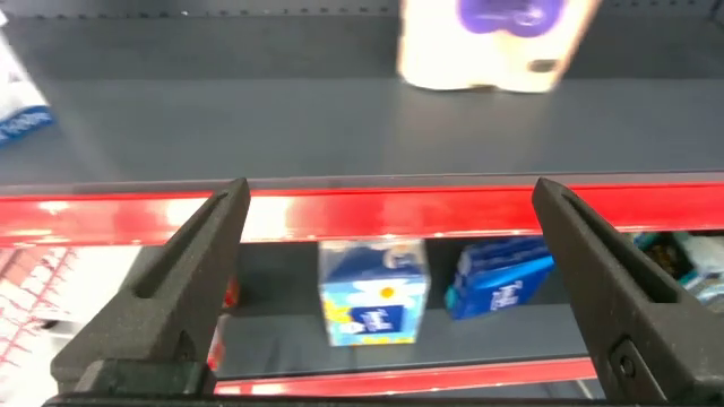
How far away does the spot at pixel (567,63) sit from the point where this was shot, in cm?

The depth is 39.2 cm.

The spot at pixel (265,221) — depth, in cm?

27.2 cm, roughly.

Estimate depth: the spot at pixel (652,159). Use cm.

The depth is 29.5 cm.

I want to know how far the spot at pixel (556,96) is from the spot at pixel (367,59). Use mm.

~190 mm

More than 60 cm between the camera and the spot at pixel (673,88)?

no

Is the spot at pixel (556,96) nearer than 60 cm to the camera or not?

yes

